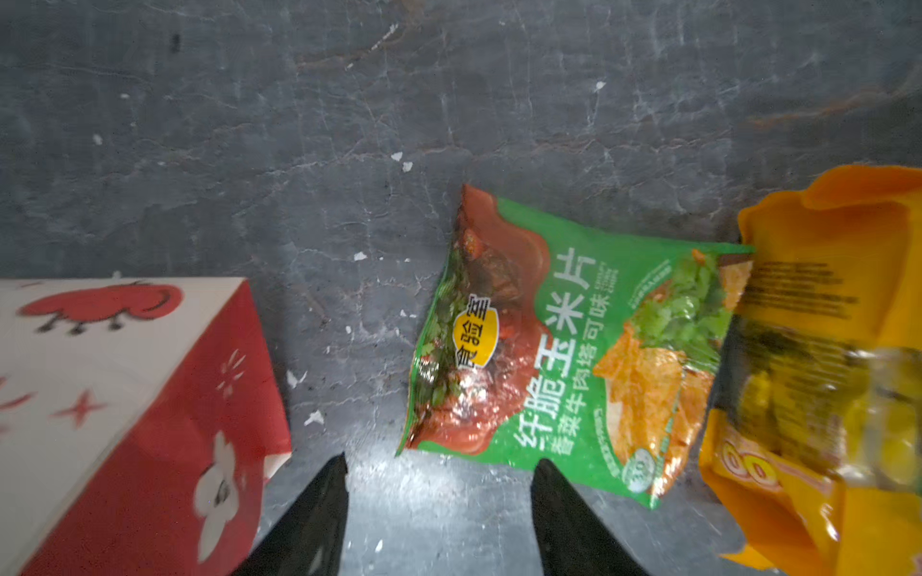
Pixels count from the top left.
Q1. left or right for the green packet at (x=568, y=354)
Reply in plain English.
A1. In this image, the green packet at (x=568, y=354) sits on the gripper's right.

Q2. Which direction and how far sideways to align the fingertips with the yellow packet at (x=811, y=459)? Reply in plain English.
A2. To line the gripper up with the yellow packet at (x=811, y=459), it needs to move 15.0 cm to the right.

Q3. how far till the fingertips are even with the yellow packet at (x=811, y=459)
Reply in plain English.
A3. The yellow packet at (x=811, y=459) lies ahead of the gripper tips, along the gripper axis, by 2.3 cm.

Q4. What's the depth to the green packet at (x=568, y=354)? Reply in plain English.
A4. The z-distance from the camera to the green packet at (x=568, y=354) is 14.6 cm.

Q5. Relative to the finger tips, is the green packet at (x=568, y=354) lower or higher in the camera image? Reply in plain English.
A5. In the camera image, the green packet at (x=568, y=354) appears higher than the finger tips.

